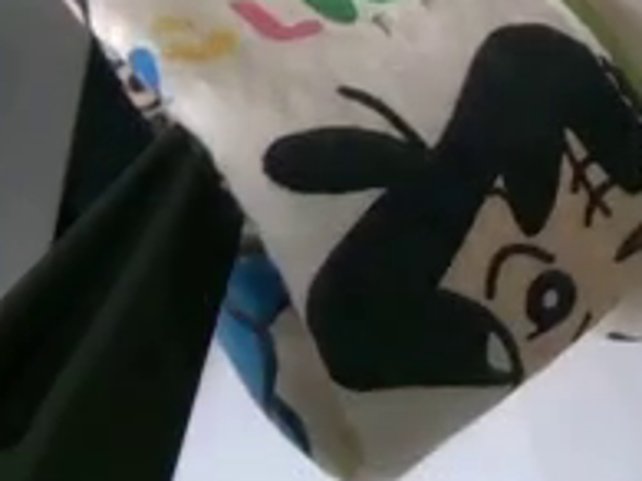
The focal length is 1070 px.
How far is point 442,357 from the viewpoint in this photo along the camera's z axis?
10.6 centimetres

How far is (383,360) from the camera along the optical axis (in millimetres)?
104

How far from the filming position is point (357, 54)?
0.355 feet

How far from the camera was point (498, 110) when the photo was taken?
4.14 inches

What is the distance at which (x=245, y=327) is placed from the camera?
0.426ft

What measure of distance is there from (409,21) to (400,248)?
0.03 m

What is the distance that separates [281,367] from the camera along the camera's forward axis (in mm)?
125

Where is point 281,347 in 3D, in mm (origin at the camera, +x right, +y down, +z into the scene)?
(-4, 12, 125)

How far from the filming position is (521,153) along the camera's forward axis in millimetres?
105

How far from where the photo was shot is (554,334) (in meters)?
0.11

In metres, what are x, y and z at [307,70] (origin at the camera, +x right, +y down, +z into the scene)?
(-0.001, -0.017, 0.108)

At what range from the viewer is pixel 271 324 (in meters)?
0.13

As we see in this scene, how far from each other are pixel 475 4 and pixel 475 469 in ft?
2.06

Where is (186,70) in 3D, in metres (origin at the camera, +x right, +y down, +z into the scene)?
(-0.013, -0.017, 0.110)

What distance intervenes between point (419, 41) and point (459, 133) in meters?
0.01
